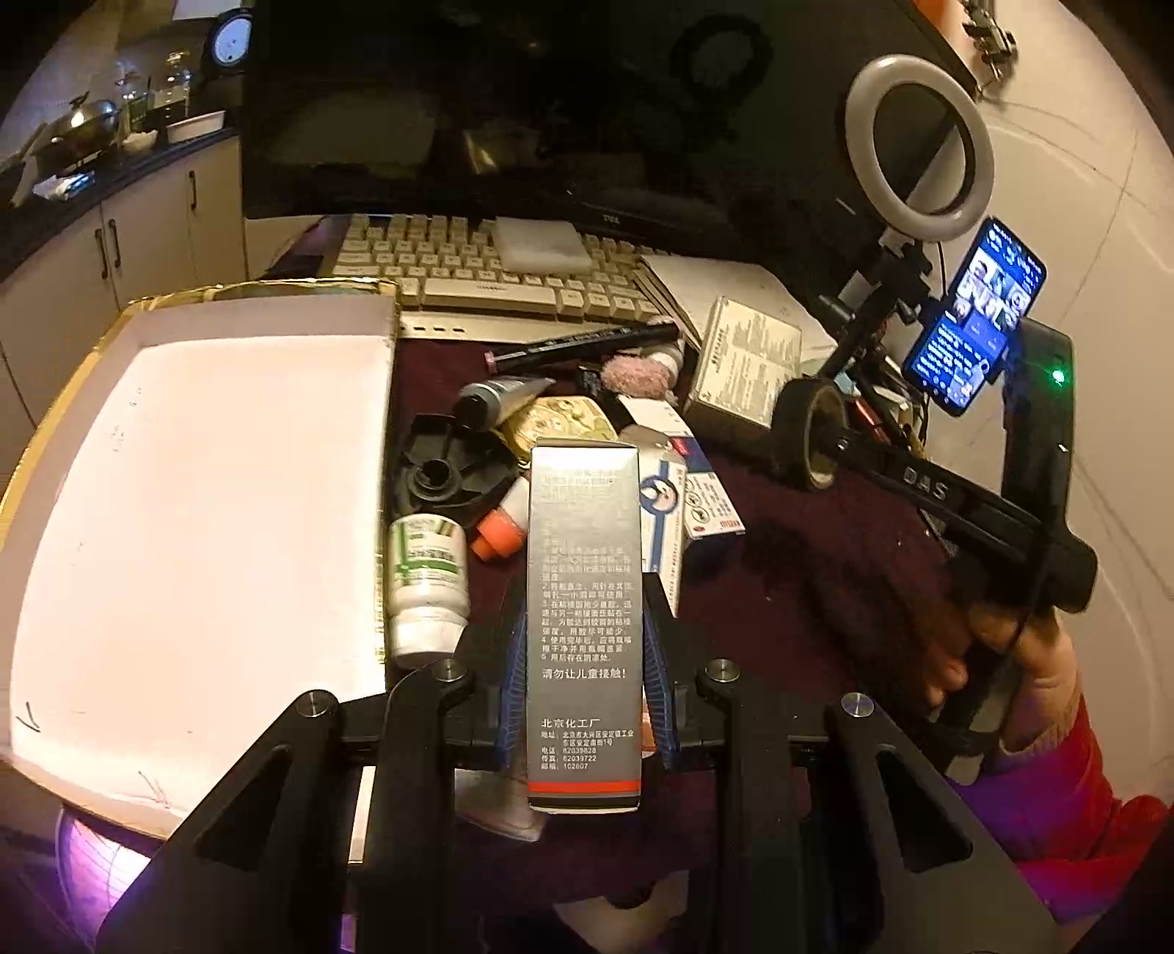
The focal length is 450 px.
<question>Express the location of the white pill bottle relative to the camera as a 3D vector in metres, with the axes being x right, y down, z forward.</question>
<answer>(-0.057, 0.037, 0.157)</answer>
